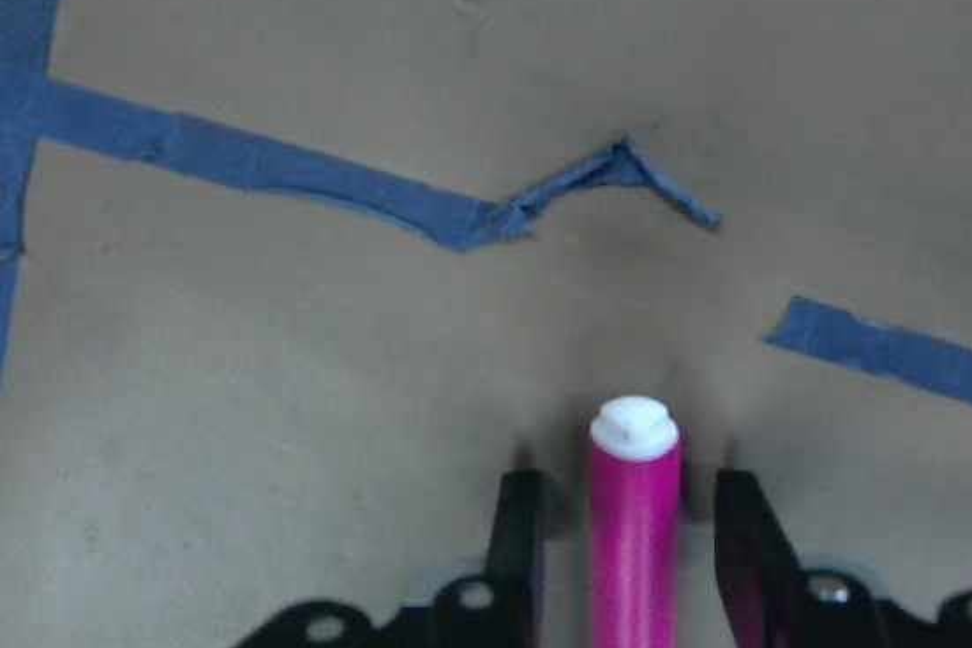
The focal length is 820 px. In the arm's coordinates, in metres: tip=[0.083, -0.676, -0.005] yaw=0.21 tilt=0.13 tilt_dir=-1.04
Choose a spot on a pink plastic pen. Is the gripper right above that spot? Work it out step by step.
Pink plastic pen: pixel (632, 447)
Going straight down, the gripper lands at: (630, 529)
Offset right in the picture: about -0.002 m
Offset up in the picture: about 0.026 m
Picture right, in the arm's axes = (cos(yaw), sin(yaw)) = (cos(0.21), sin(0.21)) = (0.978, 0.208)
Picture up, in the arm's axes = (-sin(yaw), cos(yaw)) = (-0.208, 0.978)
Move = offset right * picture right + offset up * picture up = -0.002 * (0.978, 0.208) + 0.026 * (-0.208, 0.978) = (-0.007, 0.025) m
New position = tip + move = (0.083, -0.676) + (-0.007, 0.025) = (0.076, -0.651) m
Distance to move = sqrt((-0.007)^2 + 0.025^2) = 0.026 m
Lined up (within 0.02 m)? 0.026 >= 0.02, so no
